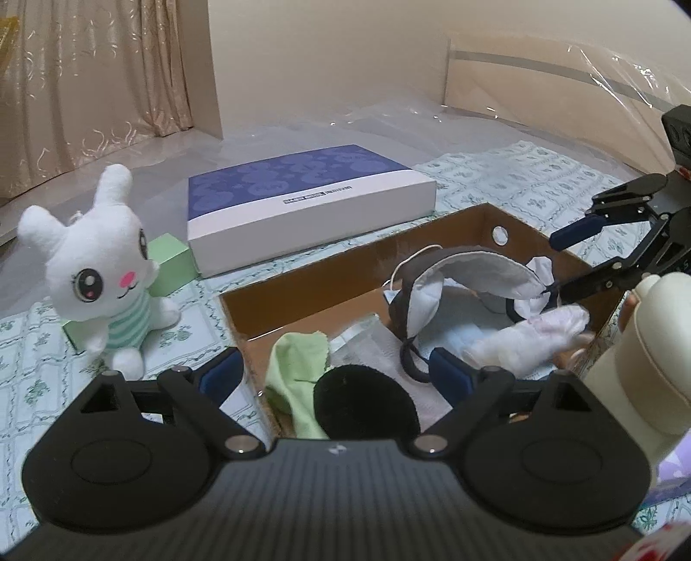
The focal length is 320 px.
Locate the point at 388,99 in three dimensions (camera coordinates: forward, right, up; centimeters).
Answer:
(136.1, 24.7, 83.0)

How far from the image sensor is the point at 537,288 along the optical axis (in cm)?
23.1

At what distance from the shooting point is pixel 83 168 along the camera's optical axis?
119.3 cm

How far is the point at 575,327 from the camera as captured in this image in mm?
209

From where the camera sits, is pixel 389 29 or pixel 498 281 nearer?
pixel 498 281

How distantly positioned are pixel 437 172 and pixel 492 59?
3.867ft

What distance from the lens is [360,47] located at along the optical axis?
3.763 ft

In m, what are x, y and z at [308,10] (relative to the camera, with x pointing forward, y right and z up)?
(0.946, -0.112, 1.030)

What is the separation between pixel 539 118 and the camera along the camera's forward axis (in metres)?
1.142

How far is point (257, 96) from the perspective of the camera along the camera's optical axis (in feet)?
3.422

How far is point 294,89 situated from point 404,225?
0.952 meters

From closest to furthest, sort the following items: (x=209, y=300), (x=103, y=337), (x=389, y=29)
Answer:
(x=103, y=337), (x=209, y=300), (x=389, y=29)

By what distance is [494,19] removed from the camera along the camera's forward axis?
1113 millimetres

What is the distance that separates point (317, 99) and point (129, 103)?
1.072 m

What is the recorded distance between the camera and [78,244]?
0.635 feet

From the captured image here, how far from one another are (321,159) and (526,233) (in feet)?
1.228

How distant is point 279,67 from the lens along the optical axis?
1.027m

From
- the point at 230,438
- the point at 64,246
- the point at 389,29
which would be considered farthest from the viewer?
the point at 389,29

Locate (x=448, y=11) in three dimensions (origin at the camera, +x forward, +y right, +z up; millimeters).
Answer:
(1242, 612, 1433)

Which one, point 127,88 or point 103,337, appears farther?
point 127,88

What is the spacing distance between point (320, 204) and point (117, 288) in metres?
0.259

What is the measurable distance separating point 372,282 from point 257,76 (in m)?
1.042

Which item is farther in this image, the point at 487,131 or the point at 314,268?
the point at 487,131
